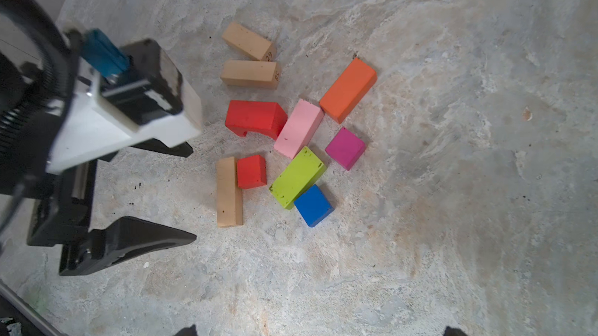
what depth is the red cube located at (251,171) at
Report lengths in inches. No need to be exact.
around 11 in
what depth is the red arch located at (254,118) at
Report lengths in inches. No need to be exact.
around 11 in
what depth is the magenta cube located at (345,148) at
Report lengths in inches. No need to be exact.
around 10 in
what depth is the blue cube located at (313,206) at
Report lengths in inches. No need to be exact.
around 10 in
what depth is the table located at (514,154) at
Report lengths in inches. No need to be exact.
around 9 in
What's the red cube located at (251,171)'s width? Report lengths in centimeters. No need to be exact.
around 3 cm
